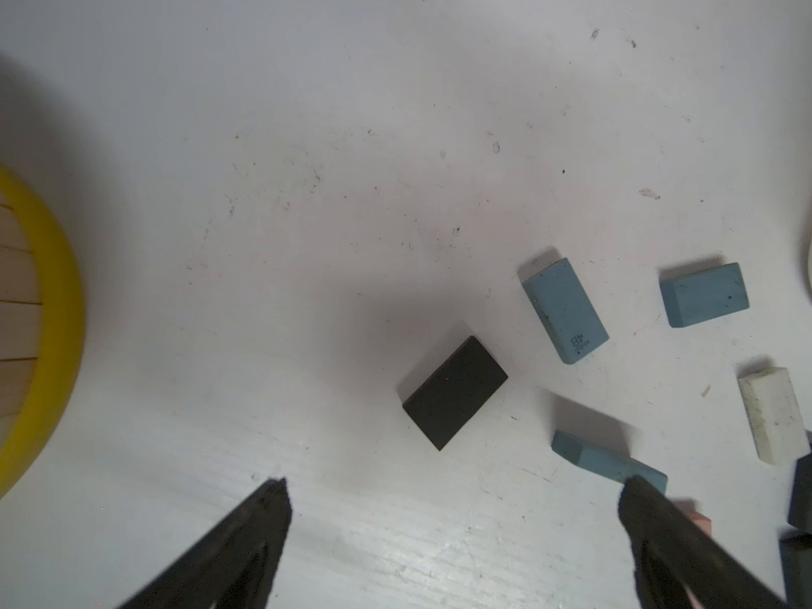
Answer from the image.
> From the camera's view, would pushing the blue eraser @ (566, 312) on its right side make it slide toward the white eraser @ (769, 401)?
no
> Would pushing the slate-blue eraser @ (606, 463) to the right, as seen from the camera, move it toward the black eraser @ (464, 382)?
no
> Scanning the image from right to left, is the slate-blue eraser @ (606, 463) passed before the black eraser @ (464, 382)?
yes
